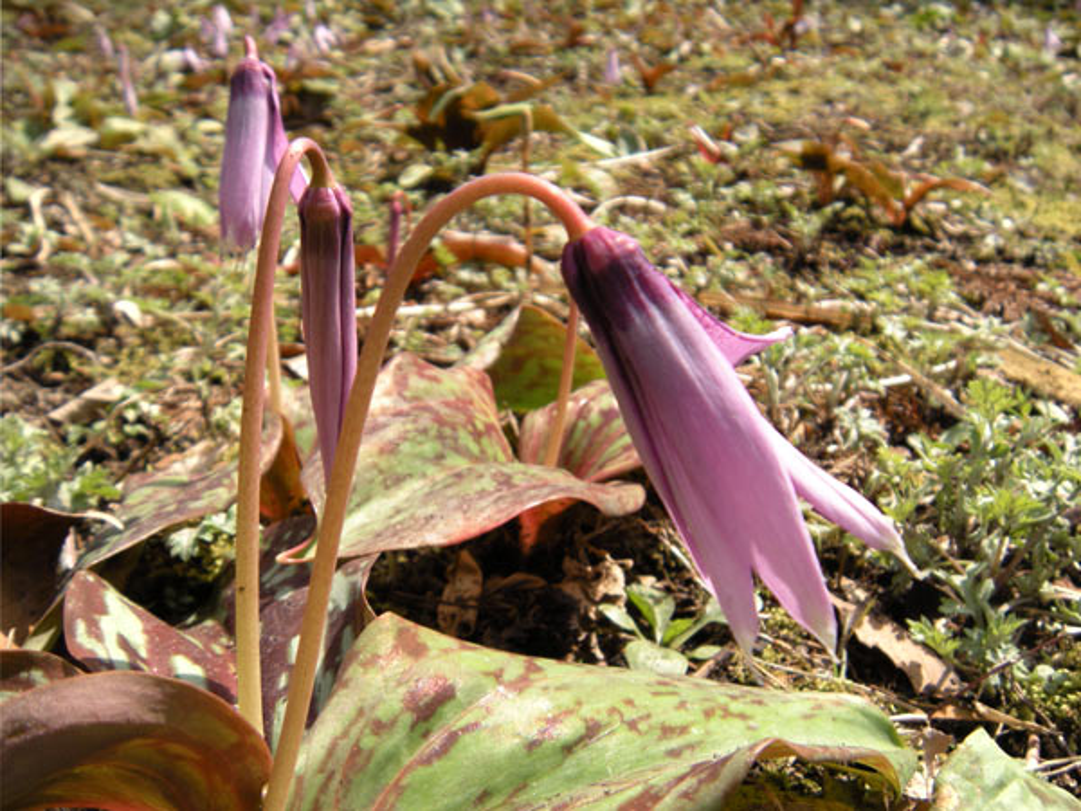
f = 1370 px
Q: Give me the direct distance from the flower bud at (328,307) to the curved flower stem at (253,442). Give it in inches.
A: 0.9 in or so.
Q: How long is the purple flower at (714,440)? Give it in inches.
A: I'd say 2.1 in.
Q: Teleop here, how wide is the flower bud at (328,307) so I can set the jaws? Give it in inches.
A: Something like 0.3 in.
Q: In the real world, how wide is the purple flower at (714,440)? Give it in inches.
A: Maybe 0.9 in.
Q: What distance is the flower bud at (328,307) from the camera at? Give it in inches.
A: The depth is 7.3 in.
